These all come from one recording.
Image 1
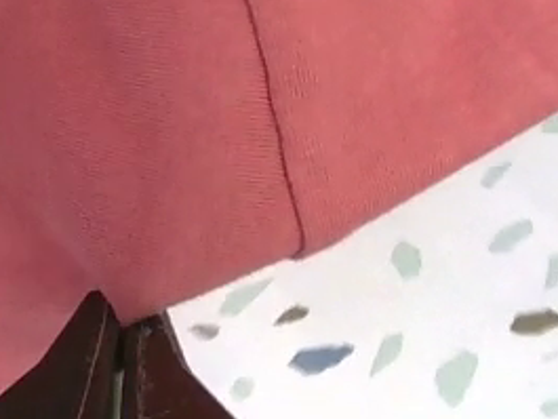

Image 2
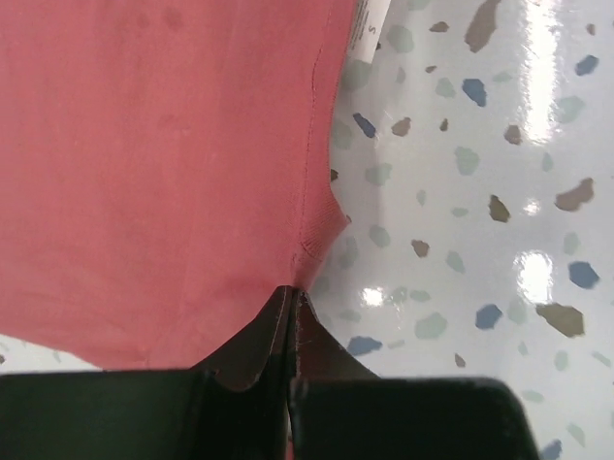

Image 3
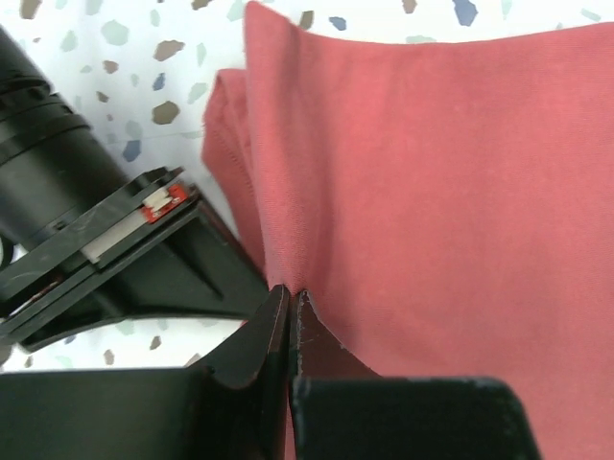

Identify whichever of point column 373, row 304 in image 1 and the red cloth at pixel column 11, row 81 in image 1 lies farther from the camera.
Point column 373, row 304 in image 1, it's more distant.
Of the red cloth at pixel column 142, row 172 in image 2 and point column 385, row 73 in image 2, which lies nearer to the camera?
Point column 385, row 73 in image 2 sits closer.
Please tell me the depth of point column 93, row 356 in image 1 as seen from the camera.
It's about 107 millimetres away.
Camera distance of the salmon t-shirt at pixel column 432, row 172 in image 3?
The depth is 197 millimetres.
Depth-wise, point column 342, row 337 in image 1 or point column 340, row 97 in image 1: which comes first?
Point column 340, row 97 in image 1, it seems.
